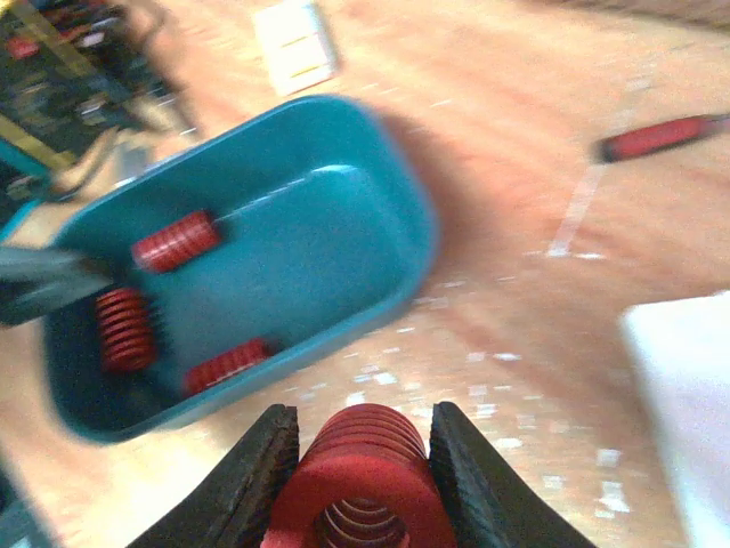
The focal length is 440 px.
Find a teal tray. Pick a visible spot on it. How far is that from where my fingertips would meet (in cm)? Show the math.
Where the fingertips would meet: pixel (365, 424), depth ≈ 9.6 cm
Teal tray: pixel (323, 211), depth ≈ 33.3 cm
Ahead = object depth - fingertip depth = 33.3 - 9.6 = 23.7 cm
Right of the fingertips ≈ -2.9 cm
Down from the fingertips ≈ -7.8 cm
Straight-line distance = sqrt(ahead^2 + right^2 + down^2) = sqrt(23.7^2 + (-2.9)^2 + (-7.8)^2) = 25.1 cm
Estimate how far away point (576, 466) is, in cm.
24.0
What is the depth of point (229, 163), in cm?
31.3
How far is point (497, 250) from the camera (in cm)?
29.7
